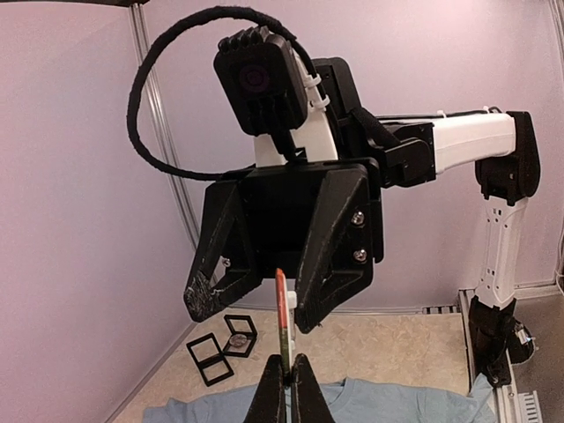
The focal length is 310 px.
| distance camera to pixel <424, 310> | 71 centimetres. |
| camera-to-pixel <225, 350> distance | 71 centimetres. |
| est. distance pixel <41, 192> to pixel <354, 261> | 62 centimetres. |
